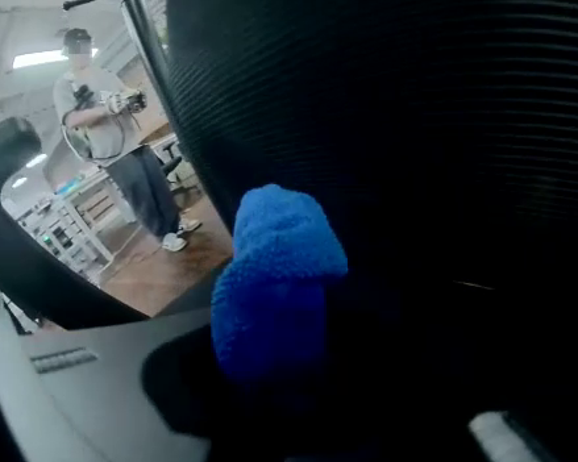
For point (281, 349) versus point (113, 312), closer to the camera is point (281, 349).
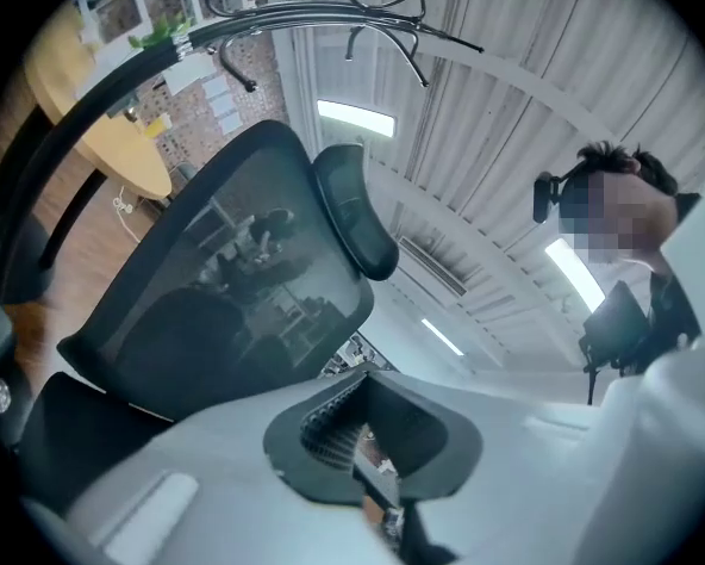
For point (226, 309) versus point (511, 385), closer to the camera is point (226, 309).
